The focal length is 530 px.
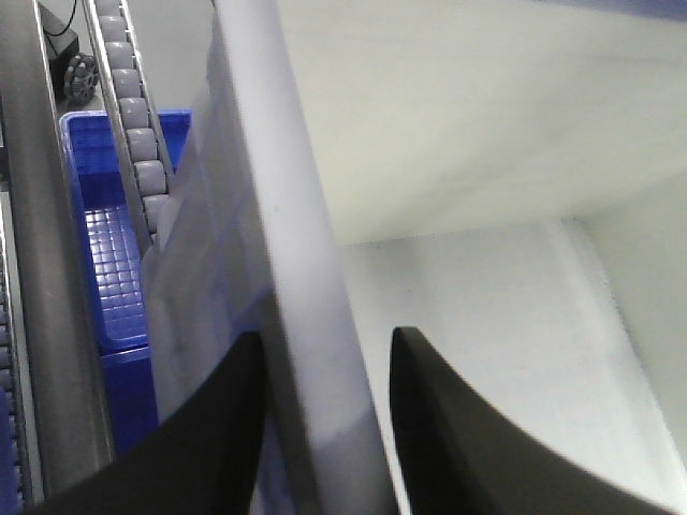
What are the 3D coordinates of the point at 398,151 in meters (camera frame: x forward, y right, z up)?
(0.259, 0.033, 0.041)

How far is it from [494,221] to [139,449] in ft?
1.174

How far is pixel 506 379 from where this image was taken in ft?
1.236

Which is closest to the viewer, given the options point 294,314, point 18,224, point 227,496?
point 227,496

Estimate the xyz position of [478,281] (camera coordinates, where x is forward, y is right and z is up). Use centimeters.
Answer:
(40.1, 11.2, -3.5)

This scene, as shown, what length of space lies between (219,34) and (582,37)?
6.02 inches

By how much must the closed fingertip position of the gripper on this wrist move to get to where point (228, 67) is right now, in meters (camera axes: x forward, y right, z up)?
(0.003, -0.024, 0.069)

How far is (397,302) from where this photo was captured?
37.9 cm

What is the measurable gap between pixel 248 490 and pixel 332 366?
26 millimetres

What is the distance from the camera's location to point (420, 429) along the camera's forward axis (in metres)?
0.079

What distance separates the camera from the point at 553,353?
400 mm

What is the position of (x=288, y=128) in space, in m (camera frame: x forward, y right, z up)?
(0.118, -0.009, 0.024)

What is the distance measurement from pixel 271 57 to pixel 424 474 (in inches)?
3.83

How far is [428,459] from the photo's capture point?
0.232 ft

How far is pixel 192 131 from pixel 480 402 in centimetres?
11.9

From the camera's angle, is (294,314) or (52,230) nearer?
(294,314)

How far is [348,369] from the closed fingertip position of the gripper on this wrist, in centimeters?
2.1

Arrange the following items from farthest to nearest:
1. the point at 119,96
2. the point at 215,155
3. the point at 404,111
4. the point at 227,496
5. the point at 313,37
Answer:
the point at 119,96
the point at 404,111
the point at 313,37
the point at 215,155
the point at 227,496

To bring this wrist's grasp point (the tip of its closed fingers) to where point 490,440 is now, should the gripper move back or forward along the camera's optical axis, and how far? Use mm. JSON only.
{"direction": "back", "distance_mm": 45}

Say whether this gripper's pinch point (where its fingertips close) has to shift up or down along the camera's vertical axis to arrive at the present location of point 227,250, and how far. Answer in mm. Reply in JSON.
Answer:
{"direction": "up", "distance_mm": 26}

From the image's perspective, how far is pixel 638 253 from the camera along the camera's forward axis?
0.412m

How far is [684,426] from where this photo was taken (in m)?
0.402

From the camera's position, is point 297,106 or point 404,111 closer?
point 297,106

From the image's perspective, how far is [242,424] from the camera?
87mm

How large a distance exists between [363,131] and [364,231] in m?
0.120

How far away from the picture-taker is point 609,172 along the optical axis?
1.164 ft
